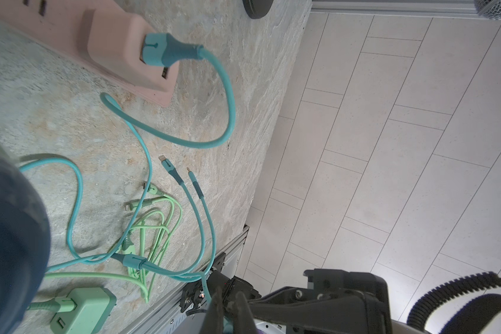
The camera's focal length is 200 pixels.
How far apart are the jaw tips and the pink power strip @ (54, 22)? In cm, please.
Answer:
My estimate: 16.6 centimeters.
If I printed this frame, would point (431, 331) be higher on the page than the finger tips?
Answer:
No.
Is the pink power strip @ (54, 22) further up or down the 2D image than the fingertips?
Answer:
The pink power strip @ (54, 22) is further up in the 2D image.
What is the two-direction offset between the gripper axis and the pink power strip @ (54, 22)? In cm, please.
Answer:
Move 9.6 centimeters left and 11.4 centimeters up.
